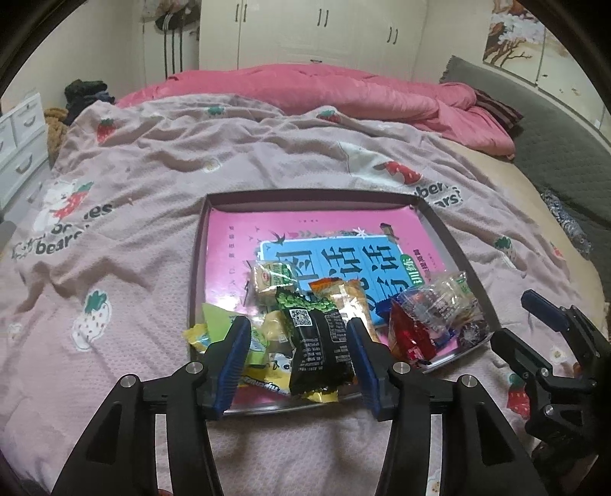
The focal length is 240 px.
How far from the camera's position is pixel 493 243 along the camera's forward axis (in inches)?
12.09

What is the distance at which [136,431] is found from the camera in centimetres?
4.3

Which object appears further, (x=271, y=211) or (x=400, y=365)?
(x=271, y=211)

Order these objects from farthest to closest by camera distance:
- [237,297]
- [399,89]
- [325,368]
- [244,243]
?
[399,89], [244,243], [237,297], [325,368]

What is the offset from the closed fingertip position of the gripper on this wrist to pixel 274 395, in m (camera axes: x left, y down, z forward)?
(0.020, 0.067, 0.026)

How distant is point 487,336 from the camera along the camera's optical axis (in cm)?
18.2

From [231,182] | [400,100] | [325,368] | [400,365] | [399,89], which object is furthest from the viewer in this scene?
[399,89]

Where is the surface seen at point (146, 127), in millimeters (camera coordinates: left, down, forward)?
(322, -280, 355)

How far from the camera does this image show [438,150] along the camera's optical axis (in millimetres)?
478

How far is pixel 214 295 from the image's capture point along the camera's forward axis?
20.4 cm

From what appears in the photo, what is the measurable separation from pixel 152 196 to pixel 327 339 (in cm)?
28.8

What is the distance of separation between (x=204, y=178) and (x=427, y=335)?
1.096 ft

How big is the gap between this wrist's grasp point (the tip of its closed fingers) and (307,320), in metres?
0.023

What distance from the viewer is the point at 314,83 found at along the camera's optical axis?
567 millimetres

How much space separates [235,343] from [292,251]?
0.548ft

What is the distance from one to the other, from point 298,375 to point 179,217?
0.751 ft

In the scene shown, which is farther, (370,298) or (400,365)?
(370,298)

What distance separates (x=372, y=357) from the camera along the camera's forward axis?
0.084 m

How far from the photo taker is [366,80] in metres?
1.034

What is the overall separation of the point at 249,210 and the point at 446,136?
0.924 metres

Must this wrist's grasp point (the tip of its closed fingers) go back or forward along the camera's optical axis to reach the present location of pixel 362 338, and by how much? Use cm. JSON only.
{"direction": "back", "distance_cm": 3.4}

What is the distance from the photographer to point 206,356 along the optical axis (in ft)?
0.267

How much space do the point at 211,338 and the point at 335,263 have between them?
152 mm

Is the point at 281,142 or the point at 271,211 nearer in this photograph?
the point at 271,211

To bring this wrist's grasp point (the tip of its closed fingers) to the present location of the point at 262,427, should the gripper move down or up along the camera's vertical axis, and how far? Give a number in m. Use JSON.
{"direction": "down", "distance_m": 0.088}

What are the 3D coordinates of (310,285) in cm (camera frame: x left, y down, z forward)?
(-0.8, 2.1, 20.8)

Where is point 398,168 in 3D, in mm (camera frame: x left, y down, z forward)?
(-168, -161, 360)
